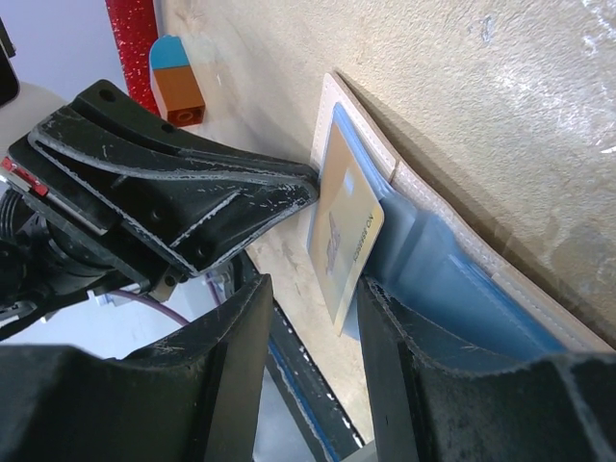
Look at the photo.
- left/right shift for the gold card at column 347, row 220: Right by 14 mm
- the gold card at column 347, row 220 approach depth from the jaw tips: 17 mm
